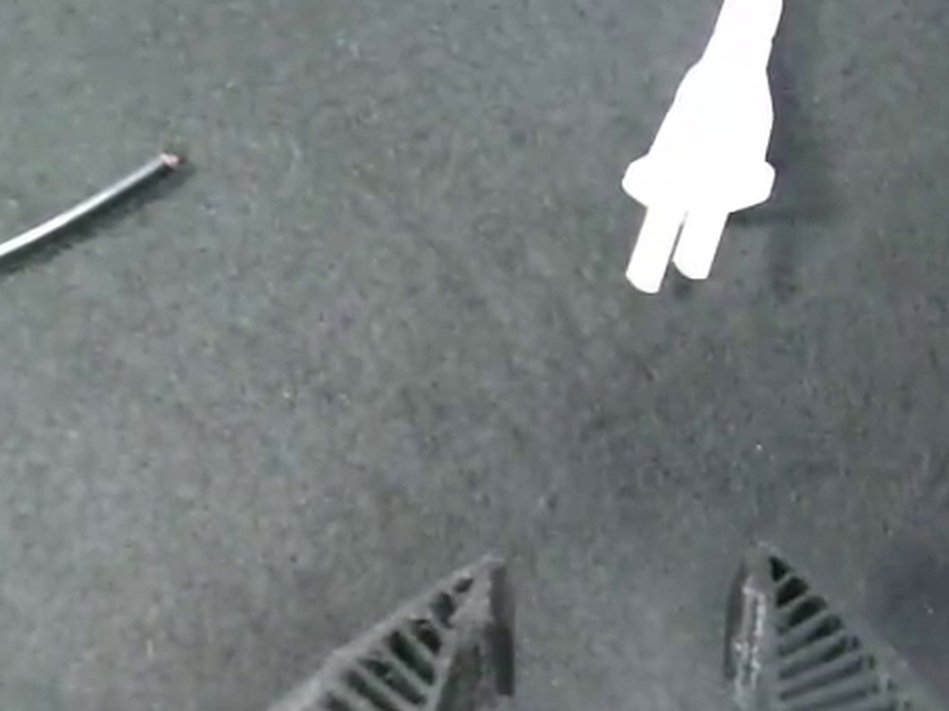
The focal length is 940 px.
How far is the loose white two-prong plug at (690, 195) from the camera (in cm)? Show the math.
True size ≈ 4.2 cm
Edge pixels: (639, 289), (771, 49)
Size in pixels = sqrt((771 - 639)^2 + (289 - 49)^2) = 274 px
Distance = focal length * true size / size in pixels = 940 * 4.2 / 274 = 14.4 cm
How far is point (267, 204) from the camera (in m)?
0.17
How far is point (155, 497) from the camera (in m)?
0.17
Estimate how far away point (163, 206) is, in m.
0.17
